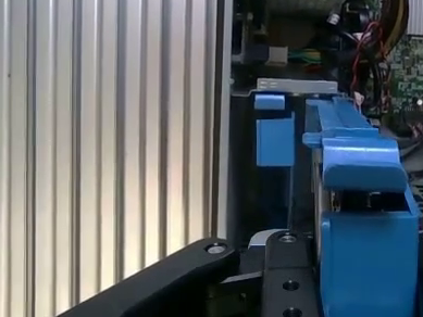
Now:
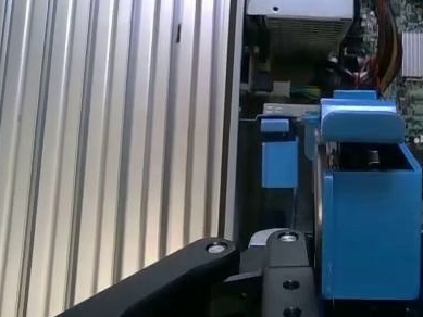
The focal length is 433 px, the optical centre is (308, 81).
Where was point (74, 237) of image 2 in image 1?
[73, 194]
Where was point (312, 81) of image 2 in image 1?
[311, 42]
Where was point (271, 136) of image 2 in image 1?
[265, 113]
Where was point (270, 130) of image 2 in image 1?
[264, 108]
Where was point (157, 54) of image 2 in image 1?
[147, 8]
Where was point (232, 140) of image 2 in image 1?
[223, 119]
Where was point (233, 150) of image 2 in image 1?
[224, 130]
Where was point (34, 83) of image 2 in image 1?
[19, 39]
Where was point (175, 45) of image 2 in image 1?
out of view
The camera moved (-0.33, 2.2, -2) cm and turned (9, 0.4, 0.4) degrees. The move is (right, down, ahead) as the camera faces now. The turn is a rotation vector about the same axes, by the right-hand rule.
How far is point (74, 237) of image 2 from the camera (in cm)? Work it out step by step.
In image 1: (73, 194)
Lens distortion: small
Corrected for the turn = (73, 194) rotated by (-9, -0.4, -0.4) degrees = (57, 273)
Parallax in y = 273 - 237 = 36 px
Pixels from centre = 273 - 81 = 192 px
Depth = (focal length * move down - pixels from centre * move ahead) / parallax = (433 * 2.2 - 192 * (-2)) / 36 = (952.6 - (-384)) / 36 = 1336.6 / 36 = 37.1 cm
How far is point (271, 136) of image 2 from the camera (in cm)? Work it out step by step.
In image 1: (265, 113)
Lens distortion: small
Corrected for the turn = (265, 113) rotated by (-9, -0.4, -0.4) degrees = (261, 183)
Parallax in y = 183 - 136 = 47 px
Pixels from centre = 183 - 81 = 102 px
Depth = (focal length * move down - pixels from centre * move ahead) / parallax = (433 * 2.2 - 102 * (-2)) / 47 = (952.6 - (-204)) / 47 = 1156.6 / 47 = 24.6 cm
